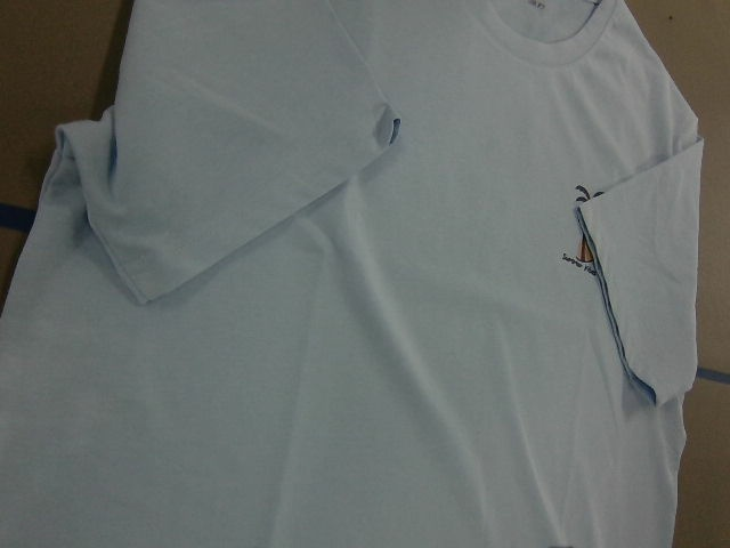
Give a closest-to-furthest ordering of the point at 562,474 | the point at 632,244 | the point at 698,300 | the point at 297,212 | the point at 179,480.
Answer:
the point at 179,480, the point at 297,212, the point at 562,474, the point at 632,244, the point at 698,300

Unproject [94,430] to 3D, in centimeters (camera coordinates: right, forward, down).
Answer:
(-11.9, 23.2, 6.7)

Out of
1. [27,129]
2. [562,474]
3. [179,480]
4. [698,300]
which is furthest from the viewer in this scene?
[698,300]

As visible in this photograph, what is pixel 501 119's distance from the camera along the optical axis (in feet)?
1.222

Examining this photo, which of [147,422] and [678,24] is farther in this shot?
[678,24]

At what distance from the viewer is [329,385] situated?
0.293 m

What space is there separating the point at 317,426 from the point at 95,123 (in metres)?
0.184

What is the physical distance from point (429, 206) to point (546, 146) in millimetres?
125

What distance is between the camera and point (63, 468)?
0.225 m

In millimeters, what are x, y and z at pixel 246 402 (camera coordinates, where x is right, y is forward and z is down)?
(-60, 268, 63)

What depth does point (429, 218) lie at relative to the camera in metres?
0.335

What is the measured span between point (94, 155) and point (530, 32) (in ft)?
1.042

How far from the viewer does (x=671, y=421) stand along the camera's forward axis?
467 millimetres

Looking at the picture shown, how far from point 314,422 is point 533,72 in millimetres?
295

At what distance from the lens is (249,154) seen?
275 millimetres

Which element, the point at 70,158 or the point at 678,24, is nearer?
the point at 70,158

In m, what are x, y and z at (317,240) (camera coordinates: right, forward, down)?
(-0.026, 0.293, -0.020)

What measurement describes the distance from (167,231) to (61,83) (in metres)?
0.077

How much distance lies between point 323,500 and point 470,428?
110 mm

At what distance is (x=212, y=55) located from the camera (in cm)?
26.8

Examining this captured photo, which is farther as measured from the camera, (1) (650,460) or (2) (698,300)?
(2) (698,300)

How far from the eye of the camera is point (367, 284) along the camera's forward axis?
30.8 centimetres

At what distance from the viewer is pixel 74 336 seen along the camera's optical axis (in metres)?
0.230
